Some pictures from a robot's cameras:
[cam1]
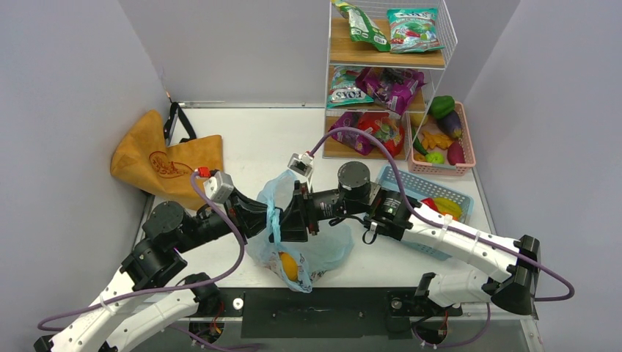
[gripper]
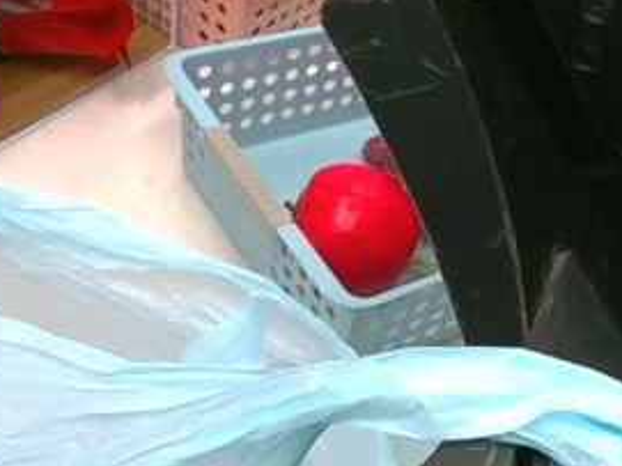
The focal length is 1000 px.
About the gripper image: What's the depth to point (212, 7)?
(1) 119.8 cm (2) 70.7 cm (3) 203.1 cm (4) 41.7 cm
(2) 70.7 cm

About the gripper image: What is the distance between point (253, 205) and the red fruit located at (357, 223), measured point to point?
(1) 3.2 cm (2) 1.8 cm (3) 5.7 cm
(3) 5.7 cm

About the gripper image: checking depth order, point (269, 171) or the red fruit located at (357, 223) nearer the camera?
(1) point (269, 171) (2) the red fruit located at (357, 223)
(2) the red fruit located at (357, 223)

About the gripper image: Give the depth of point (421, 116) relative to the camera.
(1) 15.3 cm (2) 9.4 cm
(1) 15.3 cm

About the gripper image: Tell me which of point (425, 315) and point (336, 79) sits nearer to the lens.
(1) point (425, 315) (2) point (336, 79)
(1) point (425, 315)

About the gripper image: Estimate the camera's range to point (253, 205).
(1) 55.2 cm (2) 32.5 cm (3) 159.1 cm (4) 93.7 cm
(1) 55.2 cm

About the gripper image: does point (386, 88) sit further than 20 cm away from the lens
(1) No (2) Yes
(1) No

